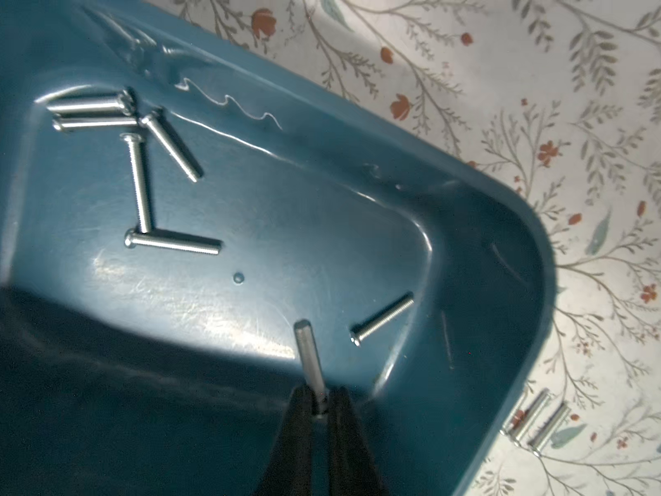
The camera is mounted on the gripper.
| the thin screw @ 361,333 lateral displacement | 2.2cm right |
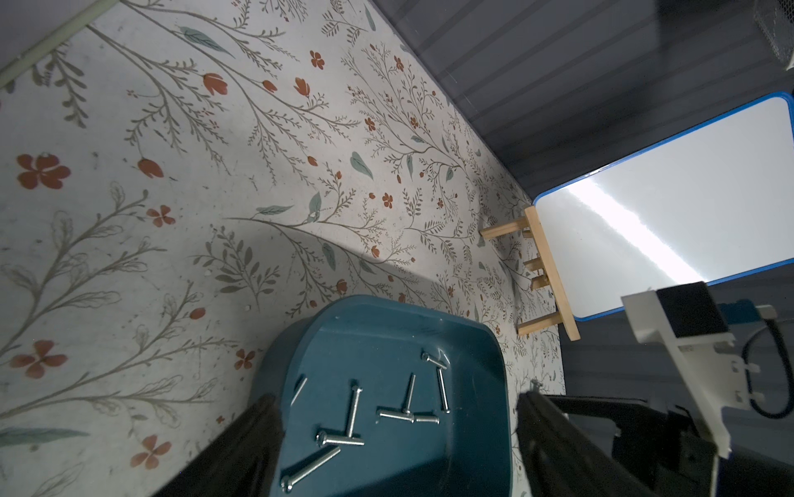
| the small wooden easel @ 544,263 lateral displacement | 22.0cm right |
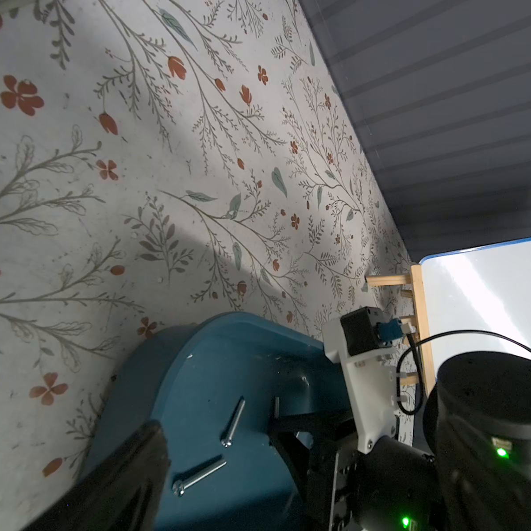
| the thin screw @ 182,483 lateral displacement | 7.5cm left |
